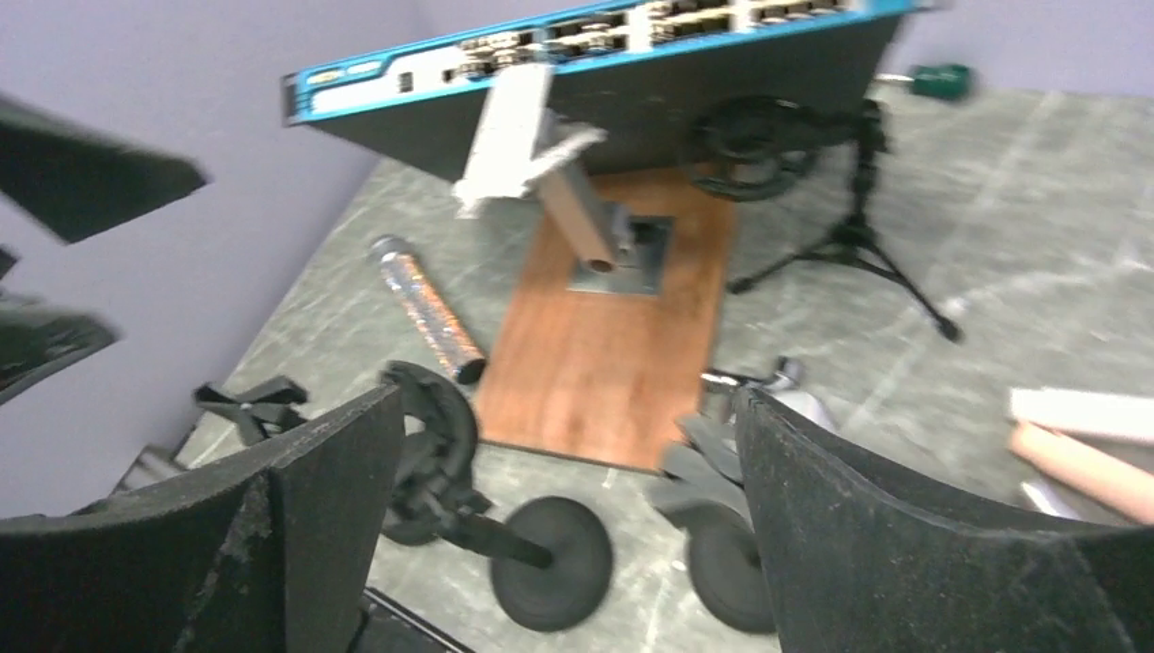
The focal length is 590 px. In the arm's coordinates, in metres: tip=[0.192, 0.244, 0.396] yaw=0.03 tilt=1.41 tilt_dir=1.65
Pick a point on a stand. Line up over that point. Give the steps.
Stand: pixel (851, 241)
Spot straight below the gripper: (731, 583)
Offset right in the image ≈ 0.139 m
Offset up in the image ≈ 0.265 m
Image right, in the arm's axes = (cos(yaw), sin(yaw)) = (cos(0.03), sin(0.03)) = (1.000, 0.030)
Image up, in the arm's axes = (-sin(yaw), cos(yaw)) = (-0.030, 1.000)
Move = offset right × image right + offset up × image up = 0.139 × (1.000, 0.030) + 0.265 × (-0.030, 1.000) = (0.131, 0.269) m
New position = tip + move = (0.192, 0.244) + (0.131, 0.269) = (0.323, 0.513) m
Distance to move = √(0.131² + 0.269²) = 0.299 m
Lined up to begin with (within 0.02 m)? 0.299 ≥ 0.02, so no
